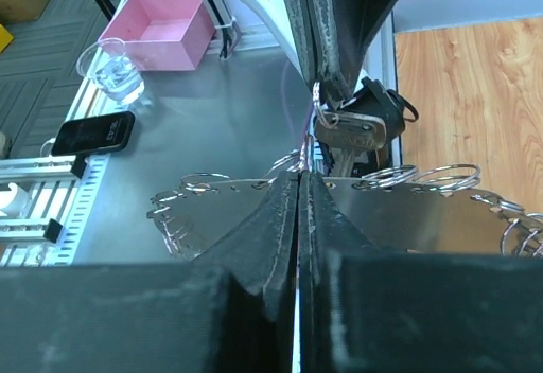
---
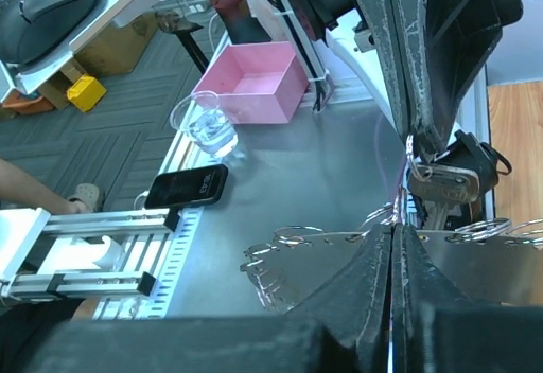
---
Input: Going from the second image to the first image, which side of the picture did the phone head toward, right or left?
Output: Left.
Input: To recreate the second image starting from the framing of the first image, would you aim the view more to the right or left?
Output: Left.
